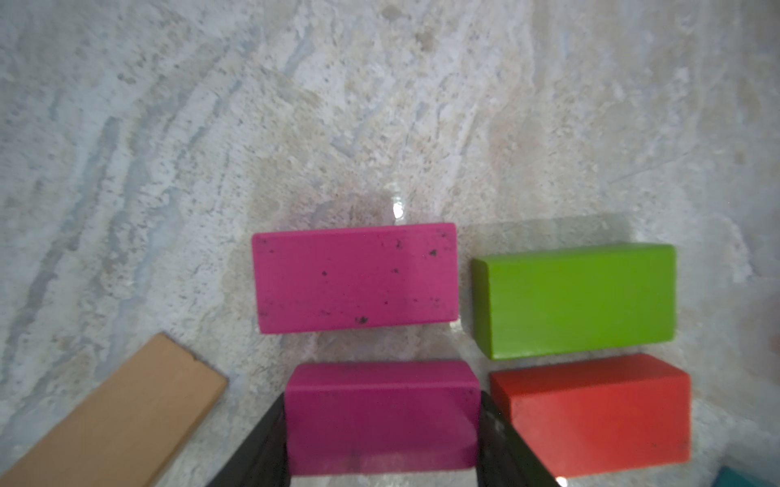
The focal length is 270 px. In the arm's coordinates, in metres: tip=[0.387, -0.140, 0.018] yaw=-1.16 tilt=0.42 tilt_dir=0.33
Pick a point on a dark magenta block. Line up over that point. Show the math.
Dark magenta block: at (382, 429)
Where the gripper would land: (384, 402)
Offset right in the picture ≈ -0.002 m
Offset up in the picture ≈ -0.001 m
Picture right, in the arm's axes = (cos(yaw), sin(yaw)) = (cos(-1.16), sin(-1.16)) = (0.399, -0.917)
Picture up, in the arm's axes = (-sin(yaw), cos(yaw)) = (0.917, 0.399)
Move = offset right · picture right + offset up · picture up = -0.002 · (0.399, -0.917) + (-0.001) · (0.917, 0.399) = (-0.002, 0.001) m
Goal = tip + move = (0.387, -0.140) + (-0.002, 0.001) = (0.385, -0.139) m
Distance to move = √((-0.002)² + 0.001²) = 0.002 m
Lined up already (within 0.02 m)? 0.002 < 0.02, so yes
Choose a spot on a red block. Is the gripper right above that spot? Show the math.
Red block: at (591, 415)
Where the gripper would land: (384, 402)
Offset right in the picture ≈ 0.066 m
Offset up in the picture ≈ -0.001 m
Picture right, in the arm's axes = (cos(yaw), sin(yaw)) = (cos(-1.16), sin(-1.16)) = (0.399, -0.917)
Picture up, in the arm's axes = (-sin(yaw), cos(yaw)) = (0.917, 0.399)
Move = offset right · picture right + offset up · picture up = 0.066 · (0.399, -0.917) + (-0.001) · (0.917, 0.399) = (0.025, -0.061) m
Goal = tip + move = (0.387, -0.140) + (0.025, -0.061) = (0.412, -0.201) m
Distance to move = √(0.025² + (-0.061)²) = 0.066 m
Lined up (within 0.02 m)? 0.066 ≥ 0.02, so no
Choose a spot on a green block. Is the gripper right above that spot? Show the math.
Green block: at (578, 302)
Where the gripper would land: (384, 402)
Offset right in the picture ≈ 0.060 m
Offset up in the picture ≈ 0.035 m
Picture right, in the arm's axes = (cos(yaw), sin(yaw)) = (cos(-1.16), sin(-1.16)) = (0.399, -0.917)
Picture up, in the arm's axes = (-sin(yaw), cos(yaw)) = (0.917, 0.399)
Move = offset right · picture right + offset up · picture up = 0.060 · (0.399, -0.917) + 0.035 · (0.917, 0.399) = (0.056, -0.041) m
Goal = tip + move = (0.387, -0.140) + (0.056, -0.041) = (0.443, -0.181) m
Distance to move = √(0.056² + (-0.041)²) = 0.069 m
Lined up (within 0.02 m)? 0.069 ≥ 0.02, so no
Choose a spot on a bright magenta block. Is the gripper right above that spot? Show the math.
Bright magenta block: at (356, 278)
Where the gripper would land: (384, 402)
Offset right in the picture ≈ -0.009 m
Offset up in the picture ≈ 0.043 m
Picture right, in the arm's axes = (cos(yaw), sin(yaw)) = (cos(-1.16), sin(-1.16)) = (0.399, -0.917)
Picture up, in the arm's axes = (-sin(yaw), cos(yaw)) = (0.917, 0.399)
Move = offset right · picture right + offset up · picture up = -0.009 · (0.399, -0.917) + 0.043 · (0.917, 0.399) = (0.036, 0.025) m
Goal = tip + move = (0.387, -0.140) + (0.036, 0.025) = (0.423, -0.115) m
Distance to move = √(0.036² + 0.025²) = 0.044 m
Lined up (within 0.02 m)? 0.044 ≥ 0.02, so no
